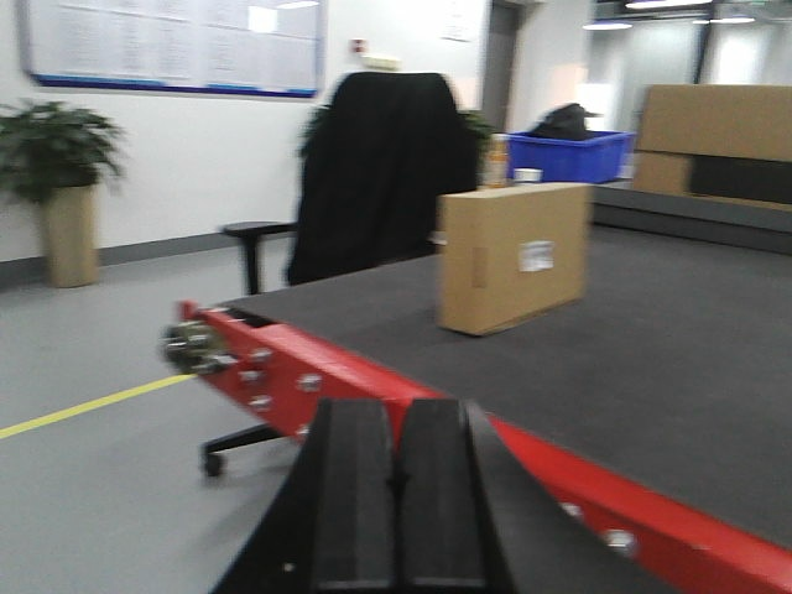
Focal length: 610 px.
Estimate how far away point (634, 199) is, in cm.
121.4
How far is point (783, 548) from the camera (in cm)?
35.2
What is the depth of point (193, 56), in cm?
361.4
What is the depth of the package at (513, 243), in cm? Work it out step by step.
Physical size: about 15.8 cm
Edge pixels: (513, 187), (515, 325)
Apparent size = sqrt((515 - 513)^2 + (325 - 187)^2) = 138 px
Distance from the camera = focal length * physical size / apparent size = 610 * 15.8 / 138 = 69.8 cm
